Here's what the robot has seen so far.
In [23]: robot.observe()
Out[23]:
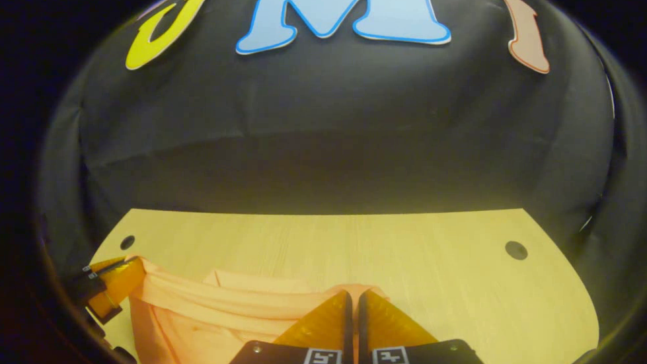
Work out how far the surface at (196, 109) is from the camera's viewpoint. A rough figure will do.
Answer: 33 cm.
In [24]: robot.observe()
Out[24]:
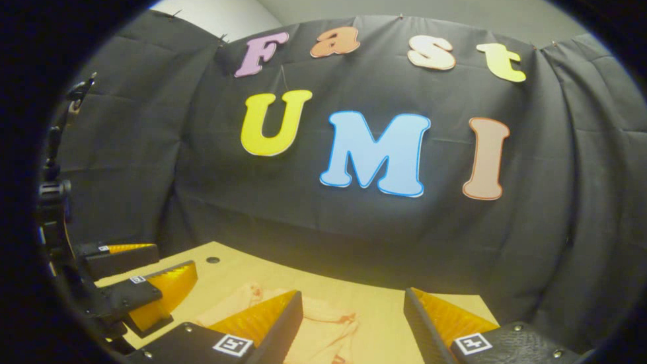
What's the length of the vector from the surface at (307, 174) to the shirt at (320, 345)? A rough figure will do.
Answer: 59 cm.
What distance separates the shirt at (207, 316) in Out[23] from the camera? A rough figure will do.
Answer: 17 cm.
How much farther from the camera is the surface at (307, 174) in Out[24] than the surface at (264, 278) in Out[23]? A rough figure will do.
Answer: 47 cm.
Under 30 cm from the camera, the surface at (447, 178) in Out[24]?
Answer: Nope.
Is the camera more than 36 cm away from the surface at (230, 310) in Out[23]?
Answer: Nope.
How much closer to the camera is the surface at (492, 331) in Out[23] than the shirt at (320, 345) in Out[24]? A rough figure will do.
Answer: 17 cm.
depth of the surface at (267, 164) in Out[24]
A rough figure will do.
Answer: 78 cm.
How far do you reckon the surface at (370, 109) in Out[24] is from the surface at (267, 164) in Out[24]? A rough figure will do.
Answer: 43 cm.
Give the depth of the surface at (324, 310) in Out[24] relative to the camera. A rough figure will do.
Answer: 45 cm.
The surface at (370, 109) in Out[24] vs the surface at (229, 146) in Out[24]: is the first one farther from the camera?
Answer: Nope.
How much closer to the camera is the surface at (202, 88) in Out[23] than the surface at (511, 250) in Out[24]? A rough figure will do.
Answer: 14 cm.
